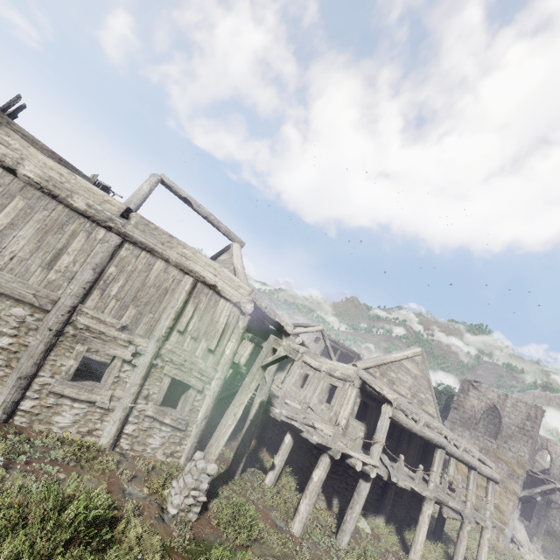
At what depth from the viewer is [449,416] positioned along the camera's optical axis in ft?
88.7

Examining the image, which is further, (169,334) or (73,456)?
(169,334)

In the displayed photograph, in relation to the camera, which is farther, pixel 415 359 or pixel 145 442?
pixel 415 359

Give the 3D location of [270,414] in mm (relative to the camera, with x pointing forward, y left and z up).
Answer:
(12758, 419, -6120)

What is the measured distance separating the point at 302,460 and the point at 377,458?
3802mm

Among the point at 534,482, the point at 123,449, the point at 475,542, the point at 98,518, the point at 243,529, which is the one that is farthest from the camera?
the point at 534,482

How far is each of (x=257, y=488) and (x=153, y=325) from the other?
7.17 m

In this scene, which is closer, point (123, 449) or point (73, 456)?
point (73, 456)

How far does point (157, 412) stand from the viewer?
27.2ft

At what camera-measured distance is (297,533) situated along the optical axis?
876cm

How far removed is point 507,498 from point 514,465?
2.52 meters

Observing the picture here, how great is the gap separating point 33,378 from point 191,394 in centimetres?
399

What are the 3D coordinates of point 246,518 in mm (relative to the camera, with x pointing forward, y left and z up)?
(7973, 959, -6789)

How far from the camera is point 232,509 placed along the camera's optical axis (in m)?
7.46

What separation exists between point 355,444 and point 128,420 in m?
7.73

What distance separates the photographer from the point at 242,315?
9.89m

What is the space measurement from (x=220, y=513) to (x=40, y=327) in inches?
261

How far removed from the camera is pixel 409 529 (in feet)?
48.7

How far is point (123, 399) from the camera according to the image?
305 inches

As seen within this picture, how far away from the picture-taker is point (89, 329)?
24.2ft

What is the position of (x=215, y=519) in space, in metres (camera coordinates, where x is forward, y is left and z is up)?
(7.17, 1.65, -6.13)

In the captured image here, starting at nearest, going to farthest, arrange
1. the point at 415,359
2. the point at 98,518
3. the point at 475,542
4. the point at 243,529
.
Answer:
the point at 98,518 < the point at 243,529 < the point at 415,359 < the point at 475,542

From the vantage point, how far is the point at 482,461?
55.3 ft
